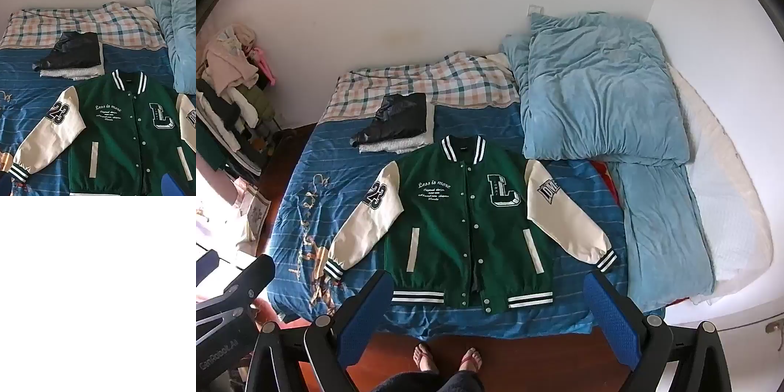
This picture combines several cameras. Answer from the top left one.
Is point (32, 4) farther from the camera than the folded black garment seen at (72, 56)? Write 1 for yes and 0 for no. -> 1
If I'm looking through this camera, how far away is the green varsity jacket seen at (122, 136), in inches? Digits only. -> 28.4
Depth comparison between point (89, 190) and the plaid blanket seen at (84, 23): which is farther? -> plaid blanket seen at (84, 23)
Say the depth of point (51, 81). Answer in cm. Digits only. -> 89.6
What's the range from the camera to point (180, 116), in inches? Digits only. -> 30.8
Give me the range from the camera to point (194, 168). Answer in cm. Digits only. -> 63.5
